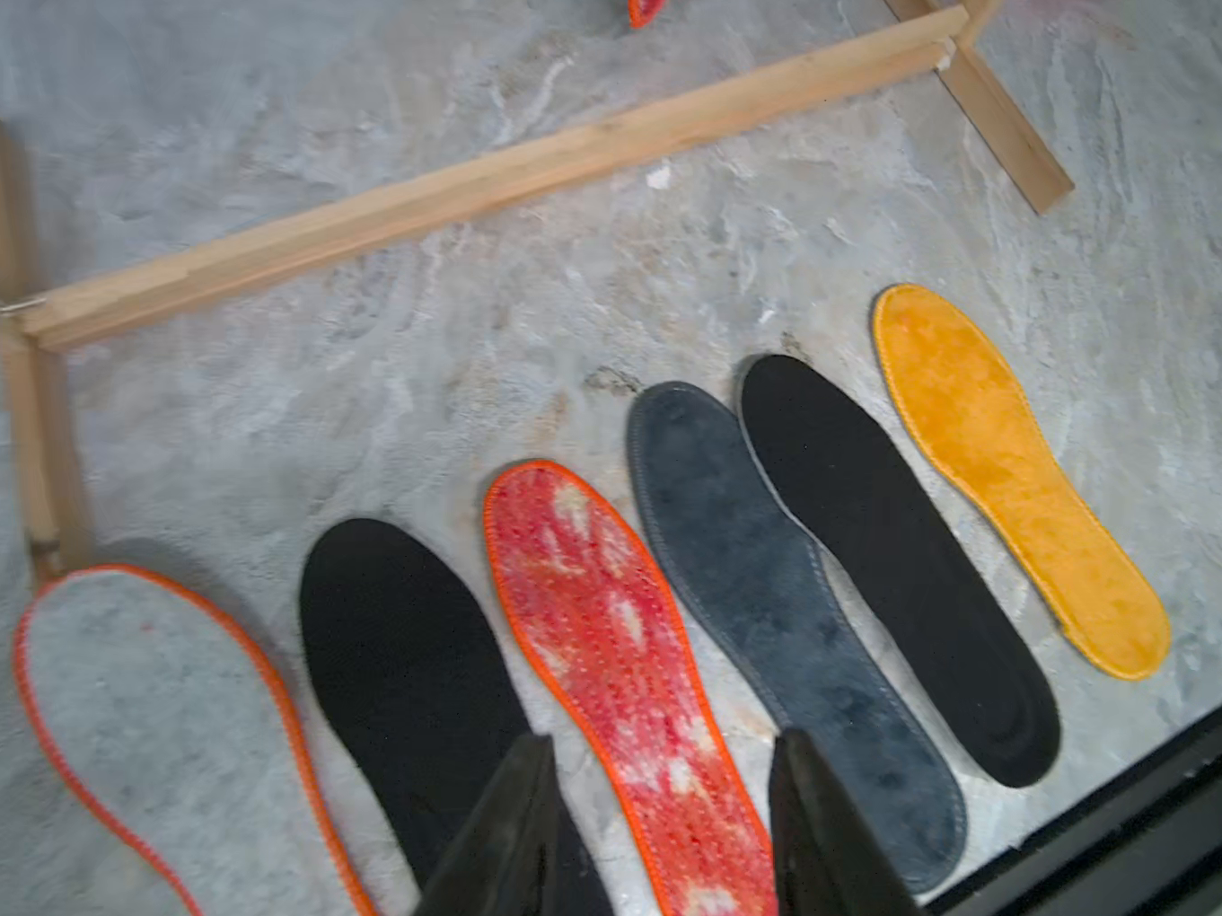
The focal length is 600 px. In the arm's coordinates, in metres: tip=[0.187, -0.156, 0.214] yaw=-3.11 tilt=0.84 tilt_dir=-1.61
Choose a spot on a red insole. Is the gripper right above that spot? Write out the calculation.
Red insole: pixel (584, 593)
Spot straight below the gripper: (625, 692)
Error right in the picture ~ -0.022 m
Error up in the picture ~ 0.043 m
Picture right, in the arm's axes = (cos(yaw), sin(yaw)) = (cos(-3.11), sin(-3.11)) = (-1.000, -0.032)
Picture up, in the arm's axes = (-sin(yaw), cos(yaw)) = (0.032, -1.000)
Move = error right * picture right + error up * picture up = -0.022 * (-1.000, -0.032) + 0.043 * (0.032, -1.000) = (0.023, -0.042) m
New position = tip + move = (0.187, -0.156) + (0.023, -0.042) = (0.210, -0.198) m
Distance to move = sqrt(0.023**2 + (-0.042)**2) = 0.048 m
Lined up (within 0.02 m)? 0.048 >= 0.02, so no
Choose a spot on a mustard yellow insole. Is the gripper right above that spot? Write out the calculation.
Mustard yellow insole: pixel (961, 401)
Spot straight below the gripper: (625, 692)
Error right in the picture ~ 0.197 m
Error up in the picture ~ 0.148 m
Picture right, in the arm's axes = (cos(yaw), sin(yaw)) = (cos(-3.11), sin(-3.11)) = (-1.000, -0.032)
Picture up, in the arm's axes = (-sin(yaw), cos(yaw)) = (0.032, -1.000)
Move = error right * picture right + error up * picture up = 0.197 * (-1.000, -0.032) + 0.148 * (0.032, -1.000) = (-0.192, -0.154) m
New position = tip + move = (0.187, -0.156) + (-0.192, -0.154) = (-0.005, -0.310) m
Distance to move = sqrt((-0.192)**2 + (-0.154)**2) = 0.246 m
Lined up (within 0.02 m)? 0.246 >= 0.02, so no
